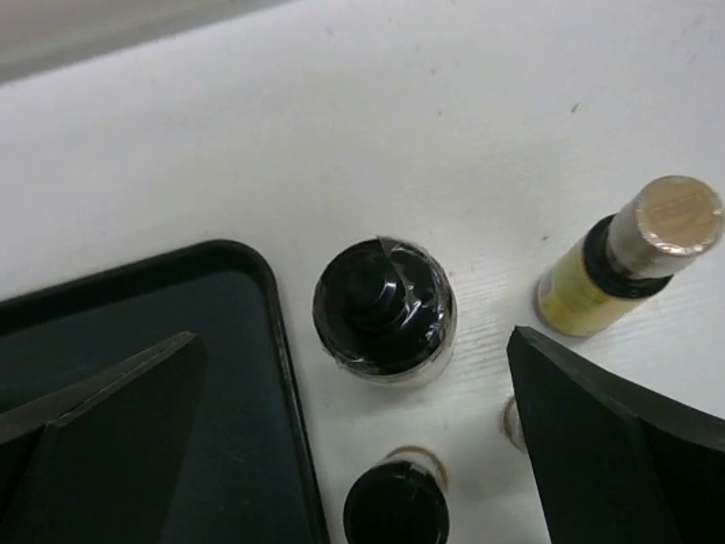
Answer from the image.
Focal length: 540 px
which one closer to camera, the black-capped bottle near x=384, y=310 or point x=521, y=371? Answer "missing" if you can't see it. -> Point x=521, y=371
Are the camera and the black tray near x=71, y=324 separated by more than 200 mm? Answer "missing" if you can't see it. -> Yes
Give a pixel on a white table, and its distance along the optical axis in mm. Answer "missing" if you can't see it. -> x=506, y=65, 358 mm
